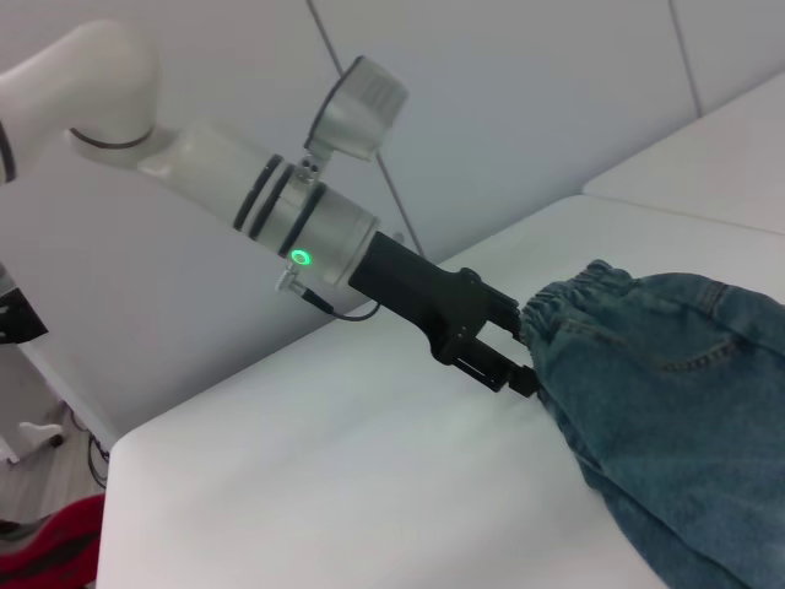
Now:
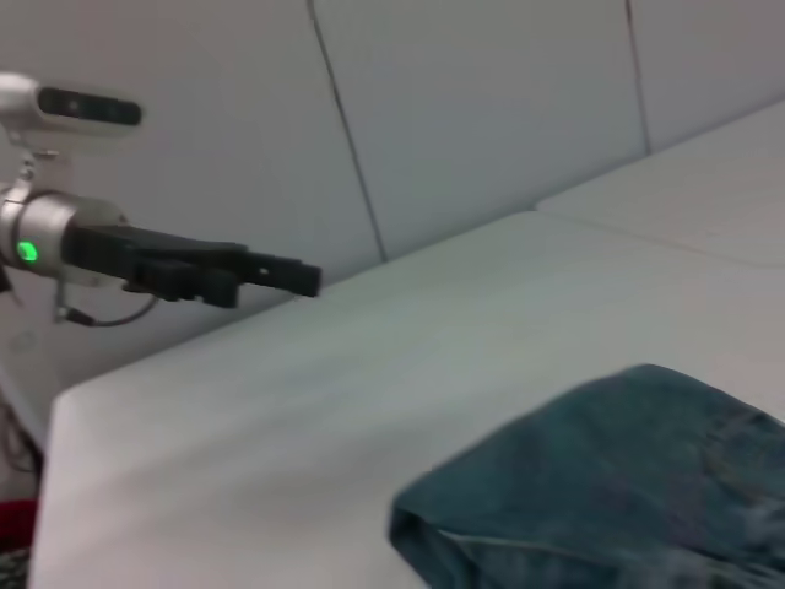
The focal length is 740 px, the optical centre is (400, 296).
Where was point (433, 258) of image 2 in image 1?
[474, 259]
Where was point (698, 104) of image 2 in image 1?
[753, 55]
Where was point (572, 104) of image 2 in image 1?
[611, 74]
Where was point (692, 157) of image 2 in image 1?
[751, 116]
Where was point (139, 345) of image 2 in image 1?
[183, 379]
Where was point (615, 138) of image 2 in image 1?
[662, 103]
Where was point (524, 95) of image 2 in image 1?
[556, 71]
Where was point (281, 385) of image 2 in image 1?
[322, 422]
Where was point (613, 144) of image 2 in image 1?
[661, 110]
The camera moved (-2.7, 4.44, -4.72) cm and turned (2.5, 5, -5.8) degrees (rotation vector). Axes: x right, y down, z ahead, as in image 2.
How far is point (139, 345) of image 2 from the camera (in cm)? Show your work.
Match in image 1: (183, 379)
Lens distortion: small
Corrected for the turn = (183, 379) rotated by (-2.5, -5, 5.8) degrees = (100, 388)
Shift in y = 388 − 345 = 43 px
Pixels from centre = 388 − 296 = 92 px
Depth = (focal length × move down − pixels from centre × move ahead) ÷ shift = (740 × 4.44 − 92 × (-4.72)) ÷ 43 = (3285.6 − (-434.24)) ÷ 43 = 3719.84 ÷ 43 = 86.5 cm
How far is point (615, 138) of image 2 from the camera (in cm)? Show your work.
Match in image 1: (662, 103)
Lens distortion: small
Corrected for the turn = (662, 103) rotated by (-2.5, -5, 5.8) degrees = (605, 165)
Shift in y = 165 − 138 = 27 px
Pixels from centre = 165 − 296 = -131 px
Depth = (focal length × move down − pixels from centre × move ahead) ÷ shift = (740 × 4.44 − (-131) × (-4.72)) ÷ 27 = (3285.6 − 618.32) ÷ 27 = 2667.28 ÷ 27 = 98.8 cm
